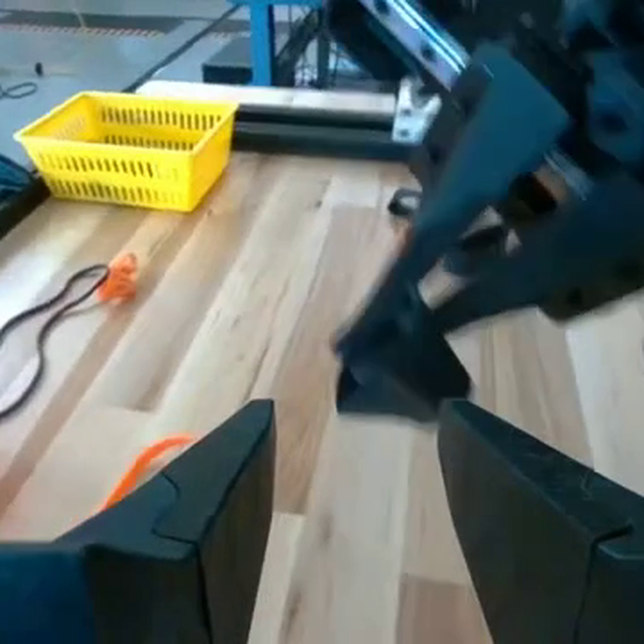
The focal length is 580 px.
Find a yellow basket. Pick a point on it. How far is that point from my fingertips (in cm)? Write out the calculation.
Where the fingertips would meet: pixel (365, 428), depth ~ 11.0 cm
Yellow basket: pixel (126, 149), depth ~ 43.4 cm
Forward = object depth - fingertip depth = 43.4 - 11.0 = 32.4 cm
Right of the fingertips ~ -14.9 cm
Down from the fingertips ~ -15.2 cm
Straight-line distance = sqrt(forward**2 + right**2 + down**2) = sqrt(32.4**2 + (-14.9)**2 + (-15.2)**2) = 38.8 cm
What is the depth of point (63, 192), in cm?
47.9
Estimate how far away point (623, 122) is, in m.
0.137
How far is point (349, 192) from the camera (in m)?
0.495
